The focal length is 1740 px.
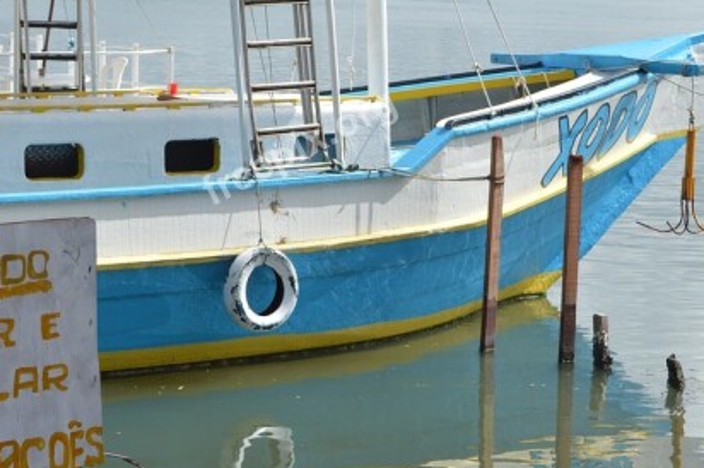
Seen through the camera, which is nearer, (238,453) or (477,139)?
(238,453)

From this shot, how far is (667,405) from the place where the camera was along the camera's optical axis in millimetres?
15108

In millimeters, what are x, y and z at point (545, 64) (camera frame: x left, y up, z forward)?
(-2156, 1890, 19326)

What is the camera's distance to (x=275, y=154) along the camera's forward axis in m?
14.9

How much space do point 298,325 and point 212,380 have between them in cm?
90

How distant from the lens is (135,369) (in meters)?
14.6

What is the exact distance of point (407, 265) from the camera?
15.6 m

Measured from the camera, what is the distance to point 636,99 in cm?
1820

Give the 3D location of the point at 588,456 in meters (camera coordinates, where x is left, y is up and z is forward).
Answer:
(-1.83, -1.72, 13.48)

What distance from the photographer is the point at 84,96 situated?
51.0 ft

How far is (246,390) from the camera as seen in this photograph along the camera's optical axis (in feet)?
48.4

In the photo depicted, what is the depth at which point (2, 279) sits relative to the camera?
14.1 ft

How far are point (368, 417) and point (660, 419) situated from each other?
2475 millimetres

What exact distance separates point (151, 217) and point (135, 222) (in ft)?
0.45

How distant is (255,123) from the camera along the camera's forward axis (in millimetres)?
15051

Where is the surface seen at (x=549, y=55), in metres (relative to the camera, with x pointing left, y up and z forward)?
(-2.22, 2.01, 19.53)

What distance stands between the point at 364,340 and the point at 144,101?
2.95 meters

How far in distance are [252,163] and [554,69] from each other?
5959 mm

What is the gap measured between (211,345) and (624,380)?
388 centimetres
